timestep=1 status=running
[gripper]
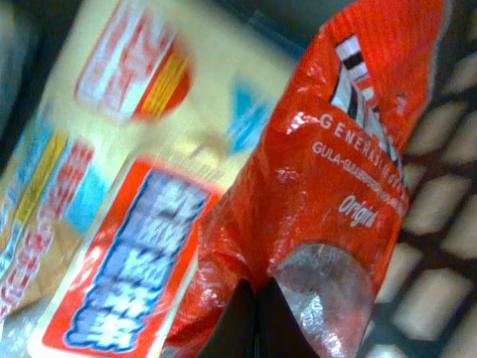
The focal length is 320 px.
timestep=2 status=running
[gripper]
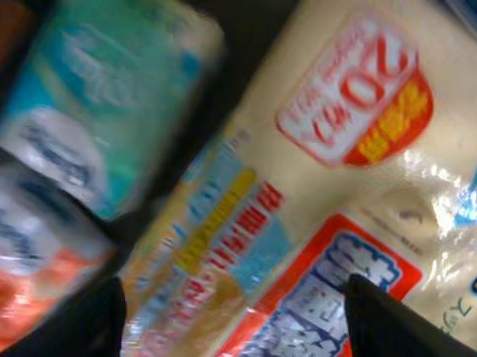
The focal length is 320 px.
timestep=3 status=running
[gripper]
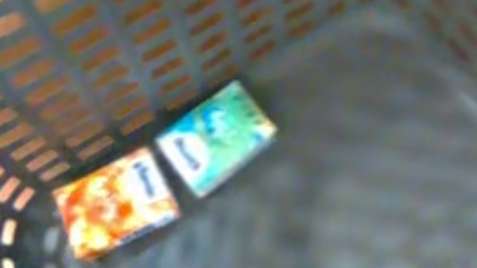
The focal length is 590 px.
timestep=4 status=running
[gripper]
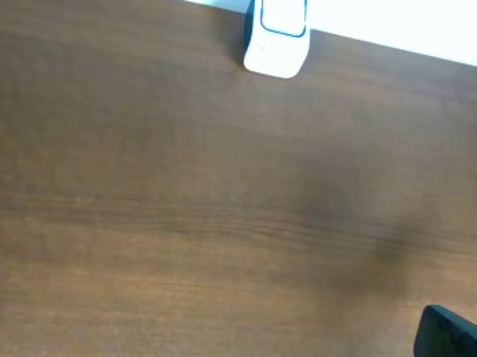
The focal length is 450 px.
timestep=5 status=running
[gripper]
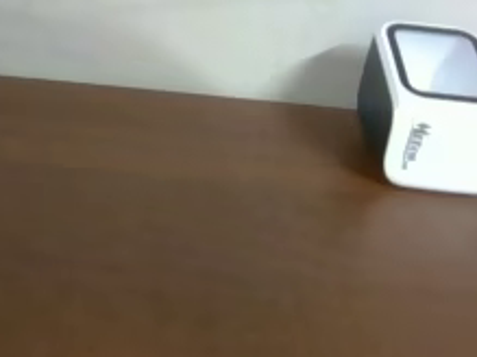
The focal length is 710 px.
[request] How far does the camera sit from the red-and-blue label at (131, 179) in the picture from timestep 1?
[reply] 0.124 metres.
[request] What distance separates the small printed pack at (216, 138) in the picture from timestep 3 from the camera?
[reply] 0.428 metres.
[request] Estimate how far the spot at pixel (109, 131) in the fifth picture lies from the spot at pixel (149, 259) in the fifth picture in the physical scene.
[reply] 0.162 metres.
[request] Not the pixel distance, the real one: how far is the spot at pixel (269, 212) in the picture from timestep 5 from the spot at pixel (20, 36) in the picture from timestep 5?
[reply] 0.272 metres.
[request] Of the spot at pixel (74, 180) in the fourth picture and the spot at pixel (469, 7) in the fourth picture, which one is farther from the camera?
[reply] The spot at pixel (469, 7) in the fourth picture.
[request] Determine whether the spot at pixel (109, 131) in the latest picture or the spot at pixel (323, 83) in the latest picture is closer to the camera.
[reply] The spot at pixel (109, 131) in the latest picture.
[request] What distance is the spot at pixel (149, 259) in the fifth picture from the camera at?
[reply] 0.412 metres.
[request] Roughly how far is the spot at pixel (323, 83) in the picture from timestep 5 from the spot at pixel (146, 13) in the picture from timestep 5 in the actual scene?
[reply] 0.168 metres.
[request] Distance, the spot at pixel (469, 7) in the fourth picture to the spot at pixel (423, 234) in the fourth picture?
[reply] 0.424 metres.
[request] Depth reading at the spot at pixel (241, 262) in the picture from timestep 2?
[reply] 0.094 metres.
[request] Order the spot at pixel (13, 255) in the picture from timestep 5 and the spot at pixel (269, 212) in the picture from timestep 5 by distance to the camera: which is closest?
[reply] The spot at pixel (13, 255) in the picture from timestep 5.
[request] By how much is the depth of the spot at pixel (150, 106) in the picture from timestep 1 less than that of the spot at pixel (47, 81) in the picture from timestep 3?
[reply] 0.229 metres.
